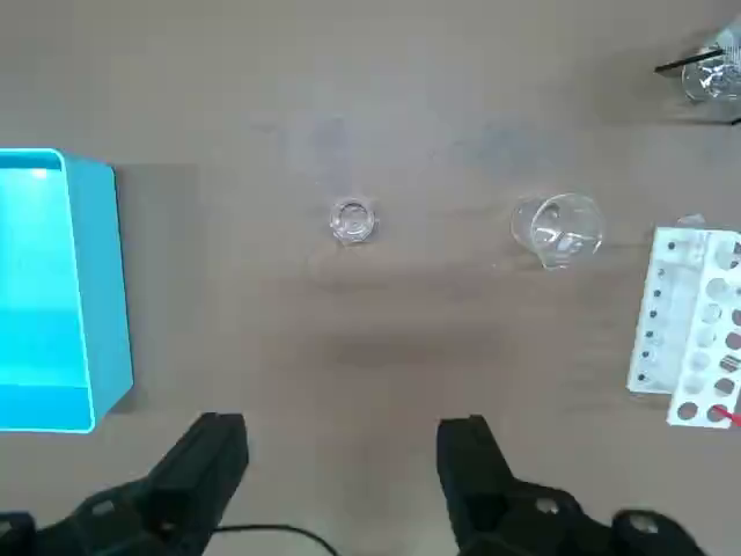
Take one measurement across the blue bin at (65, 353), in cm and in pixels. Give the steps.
Physical span ≈ 31.6 cm
Opposite edges: (66, 154), (66, 432)
Span in the image = 432 - 154 = 278 px
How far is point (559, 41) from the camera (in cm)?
51.9
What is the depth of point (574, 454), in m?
0.625
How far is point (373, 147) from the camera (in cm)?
54.7
